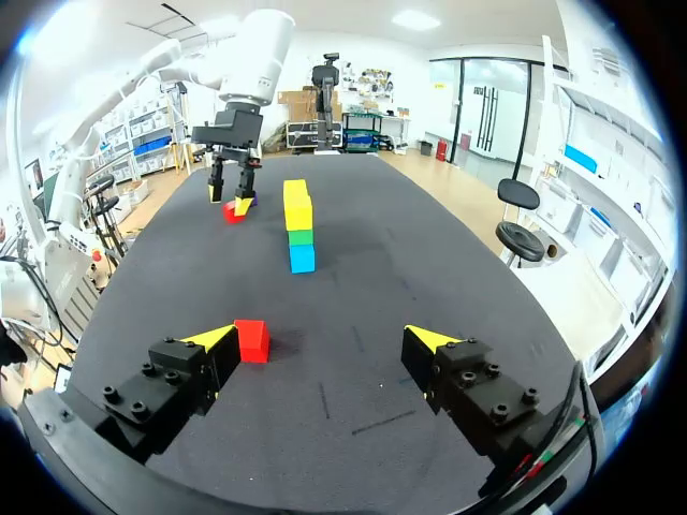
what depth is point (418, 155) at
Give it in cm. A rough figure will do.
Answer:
Roughly 428 centimetres.
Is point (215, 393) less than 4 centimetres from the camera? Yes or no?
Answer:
No.
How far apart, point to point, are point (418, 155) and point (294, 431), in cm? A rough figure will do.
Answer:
Roughly 506 centimetres.
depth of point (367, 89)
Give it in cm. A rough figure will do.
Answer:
Roughly 370 centimetres.
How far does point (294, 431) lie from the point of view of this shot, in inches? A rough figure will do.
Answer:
Roughly 5 inches.
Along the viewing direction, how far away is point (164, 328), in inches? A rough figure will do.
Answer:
Roughly 8 inches.
